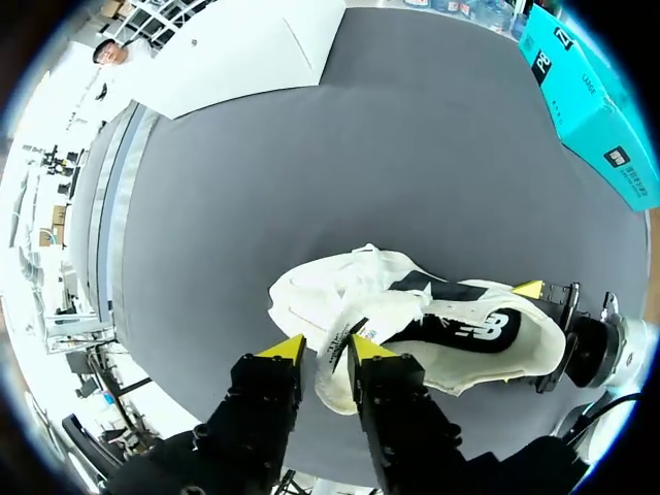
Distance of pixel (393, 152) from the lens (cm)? Its depth is about 22.8 centimeters.
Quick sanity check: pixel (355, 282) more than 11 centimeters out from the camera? yes
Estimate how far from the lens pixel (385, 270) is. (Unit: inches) 7.0 inches from the camera.
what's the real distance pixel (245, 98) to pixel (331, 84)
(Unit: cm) approx 15.1 centimeters
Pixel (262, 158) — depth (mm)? About 270 millimeters from the camera.
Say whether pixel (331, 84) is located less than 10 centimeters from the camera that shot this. no
